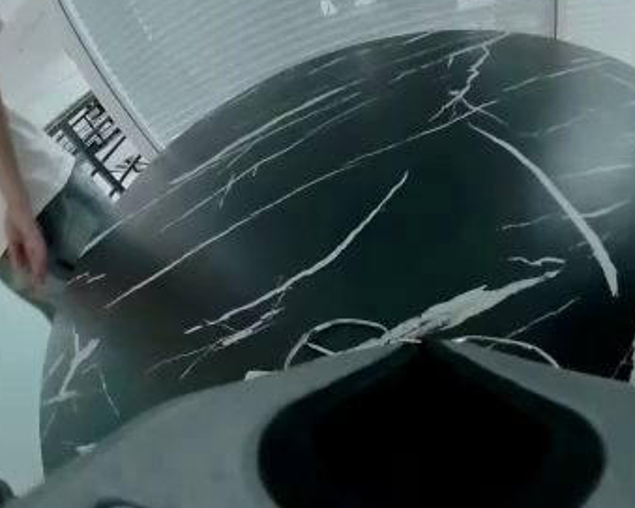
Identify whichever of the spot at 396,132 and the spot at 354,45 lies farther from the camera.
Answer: The spot at 354,45
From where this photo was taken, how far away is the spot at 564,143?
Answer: Approximately 146 mm
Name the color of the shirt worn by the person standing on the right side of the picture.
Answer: The person is on the left side, not the right, and the shirt is white.
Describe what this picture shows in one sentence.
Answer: A dark, rounded tabletop with white marble-like veins fills most of the view, with part of a gripper in the foreground, a person standing at the left and window blinds behind.
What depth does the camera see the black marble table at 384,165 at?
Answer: Approximately 221 mm
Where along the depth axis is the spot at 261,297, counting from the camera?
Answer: Approximately 202 mm
